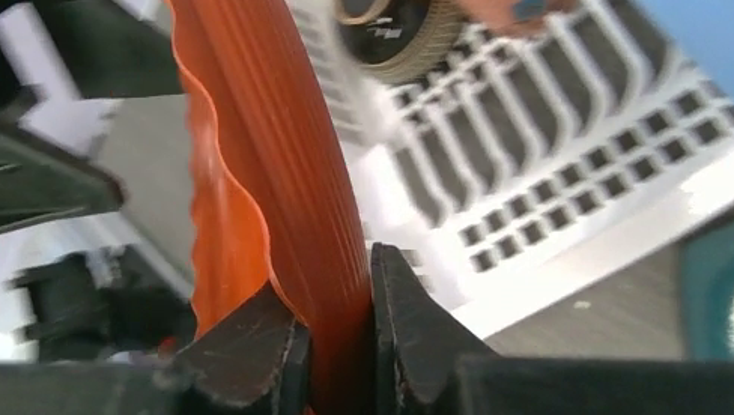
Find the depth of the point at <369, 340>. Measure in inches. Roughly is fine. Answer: 4 inches
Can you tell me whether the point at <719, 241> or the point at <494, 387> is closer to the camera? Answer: the point at <494, 387>
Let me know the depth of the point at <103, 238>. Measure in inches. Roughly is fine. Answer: 29 inches
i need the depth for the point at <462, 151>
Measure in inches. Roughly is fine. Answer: 19 inches
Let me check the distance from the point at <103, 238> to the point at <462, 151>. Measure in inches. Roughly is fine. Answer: 18 inches
